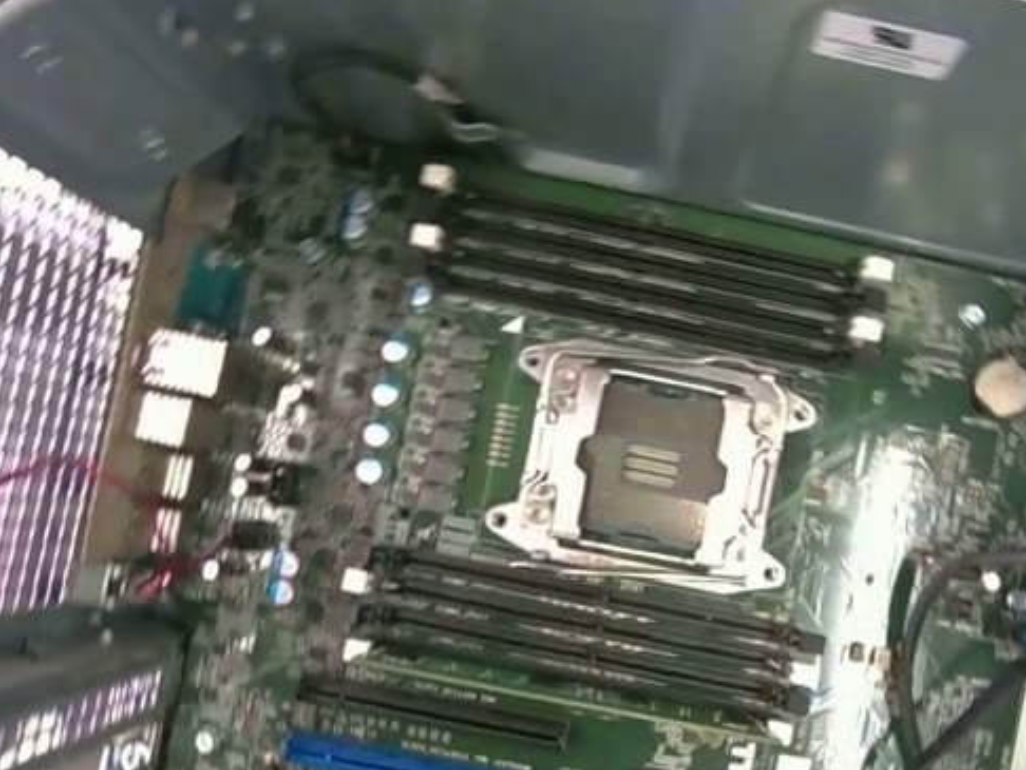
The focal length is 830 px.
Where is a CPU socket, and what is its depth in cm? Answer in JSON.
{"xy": [653, 448], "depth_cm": 28.7}
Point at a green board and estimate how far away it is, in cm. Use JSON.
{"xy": [898, 473], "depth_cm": 29.2}
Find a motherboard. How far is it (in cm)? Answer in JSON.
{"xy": [568, 473], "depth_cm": 28.2}
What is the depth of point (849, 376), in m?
0.292
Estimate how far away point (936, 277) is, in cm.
29.4
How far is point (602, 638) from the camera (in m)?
0.286
